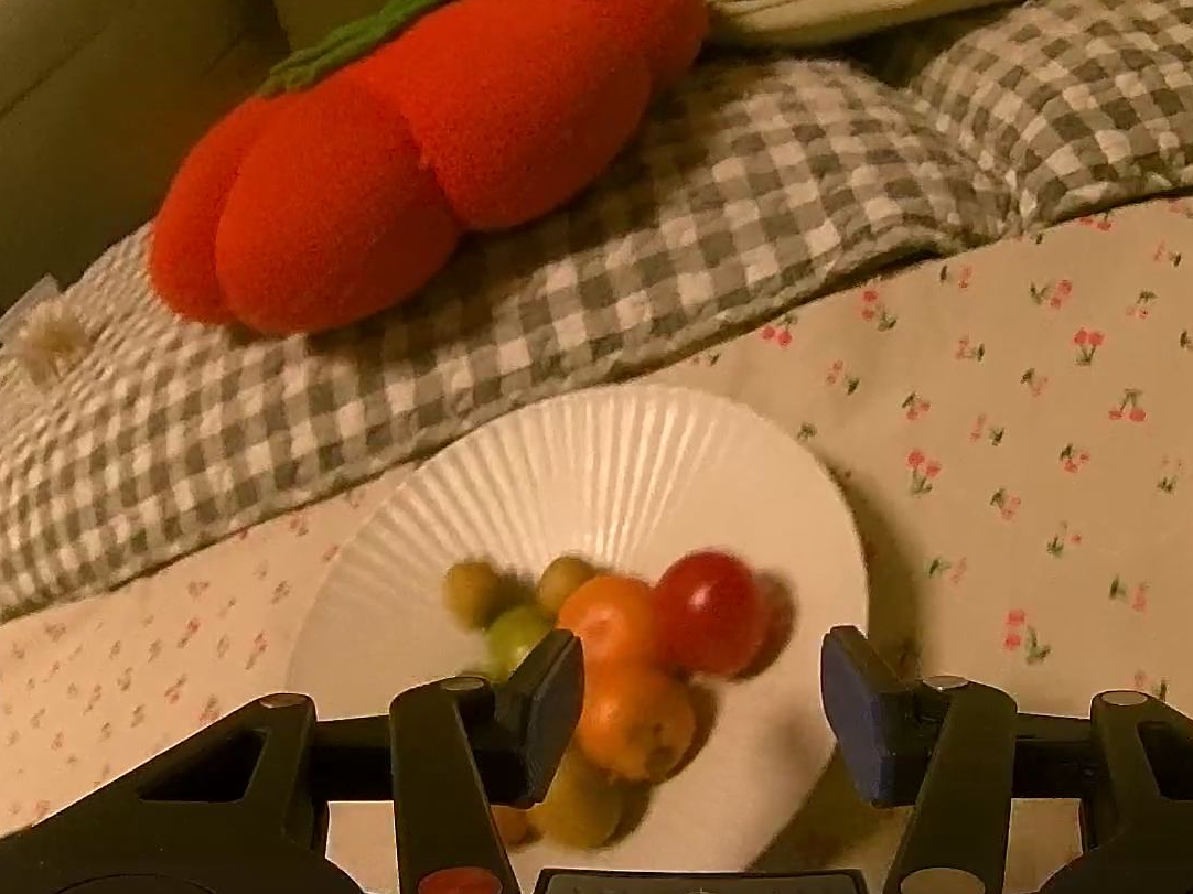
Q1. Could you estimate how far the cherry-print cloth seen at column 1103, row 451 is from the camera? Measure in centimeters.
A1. 27.0 cm or so.

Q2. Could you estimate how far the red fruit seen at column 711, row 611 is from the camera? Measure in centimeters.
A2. 22.7 cm or so.

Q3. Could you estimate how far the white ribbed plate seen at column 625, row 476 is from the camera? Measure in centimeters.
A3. 30.5 cm or so.

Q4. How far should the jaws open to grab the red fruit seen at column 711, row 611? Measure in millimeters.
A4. About 33 mm across.

